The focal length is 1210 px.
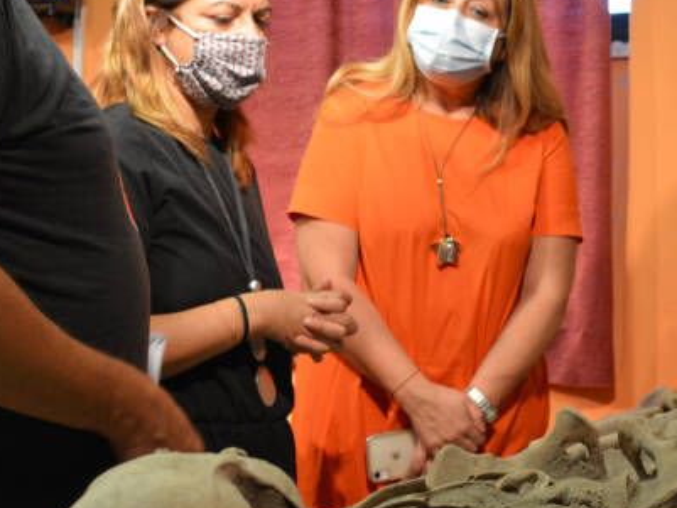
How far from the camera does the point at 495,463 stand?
174 cm

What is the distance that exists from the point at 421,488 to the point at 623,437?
46 centimetres

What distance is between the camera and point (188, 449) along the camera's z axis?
1.58m

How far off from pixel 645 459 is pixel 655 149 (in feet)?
6.70

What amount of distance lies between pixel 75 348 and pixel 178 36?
3.58ft

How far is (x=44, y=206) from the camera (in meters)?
1.49

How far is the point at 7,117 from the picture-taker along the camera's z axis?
1448 millimetres

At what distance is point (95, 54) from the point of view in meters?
4.99

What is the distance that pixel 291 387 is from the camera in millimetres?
2420

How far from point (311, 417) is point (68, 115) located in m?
1.46

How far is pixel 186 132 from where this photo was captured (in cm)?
234

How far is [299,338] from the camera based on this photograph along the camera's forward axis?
7.46ft

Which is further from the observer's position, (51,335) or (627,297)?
(627,297)

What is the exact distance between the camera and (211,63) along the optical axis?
2352 millimetres

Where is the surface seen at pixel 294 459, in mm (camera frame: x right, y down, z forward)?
(-85, 415, 2456)

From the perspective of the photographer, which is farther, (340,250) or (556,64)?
(556,64)

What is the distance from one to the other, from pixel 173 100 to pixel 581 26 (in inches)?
77.2

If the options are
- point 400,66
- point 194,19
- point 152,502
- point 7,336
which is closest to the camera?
point 152,502

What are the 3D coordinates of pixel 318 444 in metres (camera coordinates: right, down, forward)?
(-0.04, 0.44, 2.79)

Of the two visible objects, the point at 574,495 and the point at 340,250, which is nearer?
the point at 574,495

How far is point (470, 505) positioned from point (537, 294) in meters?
1.28

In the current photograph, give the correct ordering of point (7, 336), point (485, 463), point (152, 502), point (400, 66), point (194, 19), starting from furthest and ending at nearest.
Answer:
point (400, 66)
point (194, 19)
point (485, 463)
point (7, 336)
point (152, 502)

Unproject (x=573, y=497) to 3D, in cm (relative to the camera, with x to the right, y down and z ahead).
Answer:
(30, 31, 152)
